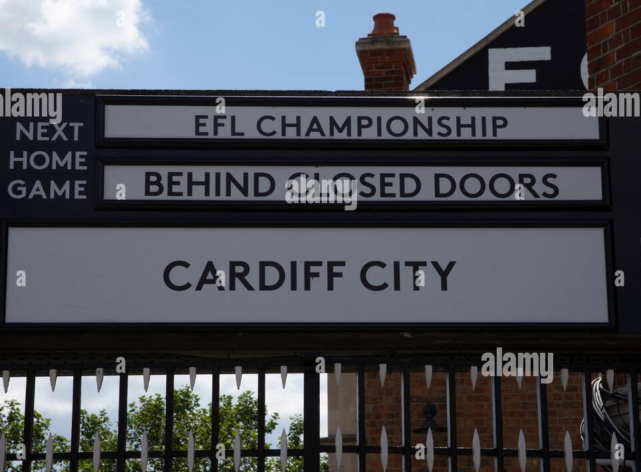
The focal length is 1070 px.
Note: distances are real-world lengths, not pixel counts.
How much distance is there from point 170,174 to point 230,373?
1173mm

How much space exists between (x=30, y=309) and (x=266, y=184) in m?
1.47

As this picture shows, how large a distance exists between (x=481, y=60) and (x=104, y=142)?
12273mm

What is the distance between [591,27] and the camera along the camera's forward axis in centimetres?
848

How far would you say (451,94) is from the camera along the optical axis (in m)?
6.26

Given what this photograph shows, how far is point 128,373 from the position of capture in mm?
5861

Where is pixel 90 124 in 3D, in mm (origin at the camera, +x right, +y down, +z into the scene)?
(-1319, -636, 6131)

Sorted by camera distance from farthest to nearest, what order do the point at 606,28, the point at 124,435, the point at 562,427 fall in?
1. the point at 562,427
2. the point at 606,28
3. the point at 124,435

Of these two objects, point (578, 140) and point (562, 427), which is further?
point (562, 427)

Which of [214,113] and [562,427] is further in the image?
[562,427]

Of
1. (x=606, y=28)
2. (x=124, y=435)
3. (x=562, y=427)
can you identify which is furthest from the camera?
(x=562, y=427)

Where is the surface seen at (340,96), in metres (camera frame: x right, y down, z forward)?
(0.12, -0.81, 6.20)

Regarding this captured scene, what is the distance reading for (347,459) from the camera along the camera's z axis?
15812 millimetres

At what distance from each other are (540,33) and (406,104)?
11.8 m

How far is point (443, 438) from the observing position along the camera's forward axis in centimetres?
1356

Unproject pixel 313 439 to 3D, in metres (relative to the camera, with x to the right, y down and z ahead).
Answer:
(-0.04, 1.08, 5.71)

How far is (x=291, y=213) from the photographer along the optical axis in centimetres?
605

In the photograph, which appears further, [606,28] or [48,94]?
[606,28]

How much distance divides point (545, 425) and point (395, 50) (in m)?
12.4

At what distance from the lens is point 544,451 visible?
5.68 metres

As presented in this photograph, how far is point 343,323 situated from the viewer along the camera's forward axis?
19.1 feet

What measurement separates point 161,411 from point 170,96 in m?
27.1

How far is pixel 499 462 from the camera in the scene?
18.8ft
